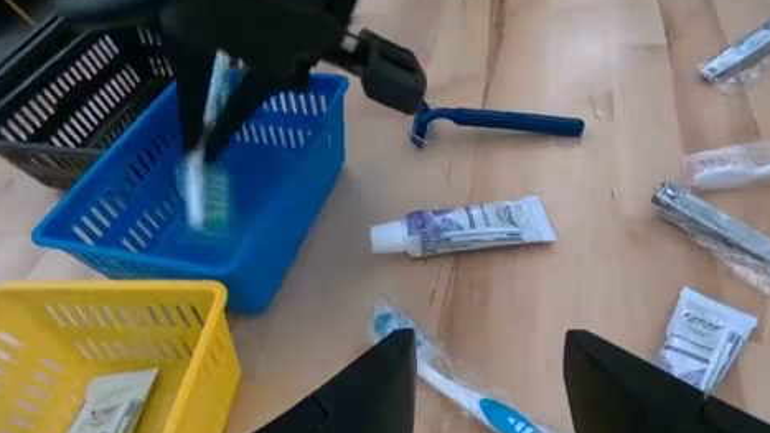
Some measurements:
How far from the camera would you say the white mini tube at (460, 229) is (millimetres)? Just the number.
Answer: 290
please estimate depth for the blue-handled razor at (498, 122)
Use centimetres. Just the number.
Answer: 35.7
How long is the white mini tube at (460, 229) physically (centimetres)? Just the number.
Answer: 10.1
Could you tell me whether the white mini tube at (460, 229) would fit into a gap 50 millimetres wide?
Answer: yes
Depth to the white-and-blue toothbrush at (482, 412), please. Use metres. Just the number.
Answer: 0.233
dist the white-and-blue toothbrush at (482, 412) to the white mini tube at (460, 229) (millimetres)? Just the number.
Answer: 101
